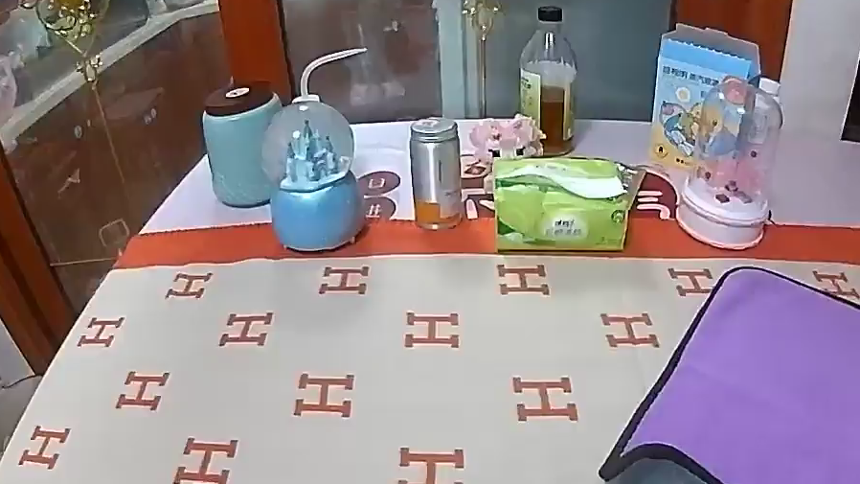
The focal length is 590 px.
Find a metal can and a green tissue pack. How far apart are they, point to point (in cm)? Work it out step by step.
Metal can: pixel (435, 172), depth ~ 59.9 cm
Green tissue pack: pixel (564, 203), depth ~ 56.2 cm
Offset across the image ~ 13.4 cm
Depth offset = 59.9 - 56.2 = 3.7 cm
Total distance = sqrt(offset across the image**2 + depth offset**2) = sqrt(13.4**2 + 3.7**2) = 13.9 cm
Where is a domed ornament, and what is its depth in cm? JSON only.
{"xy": [730, 170], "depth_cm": 56.3}
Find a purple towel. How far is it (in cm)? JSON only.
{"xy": [818, 408], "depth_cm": 42.6}
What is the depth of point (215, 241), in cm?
64.5
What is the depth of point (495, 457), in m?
0.418
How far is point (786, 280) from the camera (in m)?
0.548
